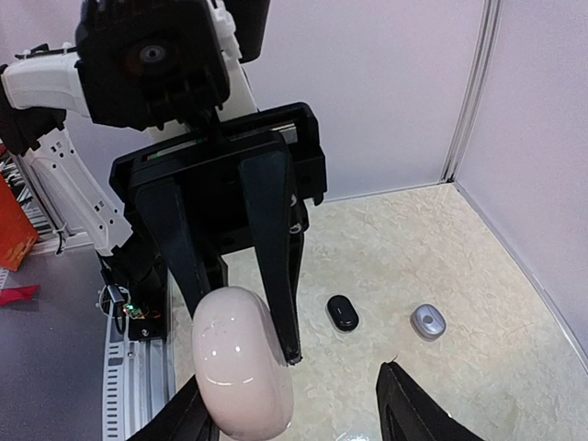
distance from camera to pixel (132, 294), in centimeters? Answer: Maybe 44.2 cm.
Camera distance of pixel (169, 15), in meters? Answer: 0.061 m or so.
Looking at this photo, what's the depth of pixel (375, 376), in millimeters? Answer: Maybe 422 mm.
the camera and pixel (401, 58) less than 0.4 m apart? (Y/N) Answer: N
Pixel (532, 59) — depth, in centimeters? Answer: Roughly 44.7 cm from the viewpoint.
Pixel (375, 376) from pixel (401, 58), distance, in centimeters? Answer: approx 58.9 cm
